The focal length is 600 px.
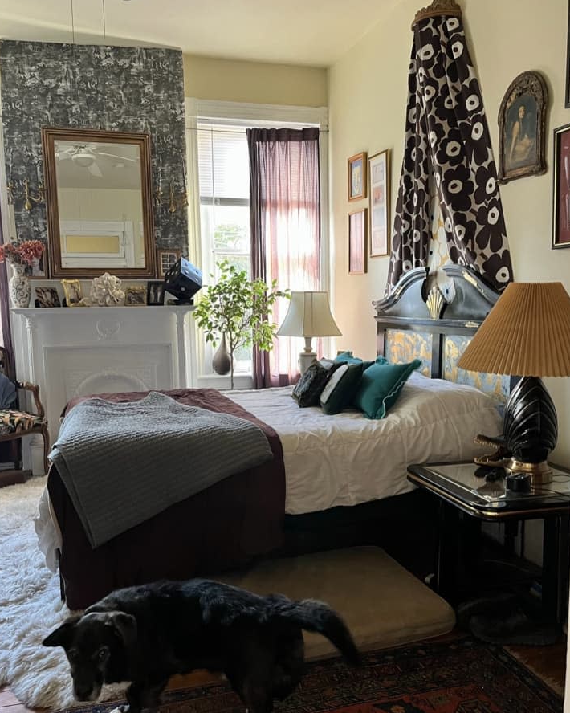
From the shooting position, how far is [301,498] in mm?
2564

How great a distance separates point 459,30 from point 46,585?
3489 mm

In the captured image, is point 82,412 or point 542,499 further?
point 82,412

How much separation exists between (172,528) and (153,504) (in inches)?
5.7

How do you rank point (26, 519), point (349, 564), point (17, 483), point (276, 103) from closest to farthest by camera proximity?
point (349, 564) → point (26, 519) → point (17, 483) → point (276, 103)

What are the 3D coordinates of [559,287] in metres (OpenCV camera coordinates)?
(0.99, -0.25, 2.20)

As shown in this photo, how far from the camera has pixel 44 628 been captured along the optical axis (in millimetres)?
2312

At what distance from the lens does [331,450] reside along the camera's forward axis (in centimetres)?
263

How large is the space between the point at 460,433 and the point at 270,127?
3.40 meters

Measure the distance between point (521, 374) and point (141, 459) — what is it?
1.46 meters

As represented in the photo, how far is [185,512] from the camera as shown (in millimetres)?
2418

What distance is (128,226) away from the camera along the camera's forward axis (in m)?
4.67

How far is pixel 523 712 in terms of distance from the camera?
1843 millimetres

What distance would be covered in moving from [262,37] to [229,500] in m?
3.57

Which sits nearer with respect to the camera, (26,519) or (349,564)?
(349,564)

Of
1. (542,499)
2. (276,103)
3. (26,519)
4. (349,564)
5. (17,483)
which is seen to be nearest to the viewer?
(542,499)

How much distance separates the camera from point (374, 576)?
2565 millimetres

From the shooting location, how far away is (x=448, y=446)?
2758 millimetres

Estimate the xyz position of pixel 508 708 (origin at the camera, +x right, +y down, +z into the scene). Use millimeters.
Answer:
(692, 1090, 1863)

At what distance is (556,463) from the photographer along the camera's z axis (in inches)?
108

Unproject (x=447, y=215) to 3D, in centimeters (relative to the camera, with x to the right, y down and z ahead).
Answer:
(88, -77, 333)

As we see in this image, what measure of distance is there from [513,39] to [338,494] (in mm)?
2303

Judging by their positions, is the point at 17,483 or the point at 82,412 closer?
the point at 82,412
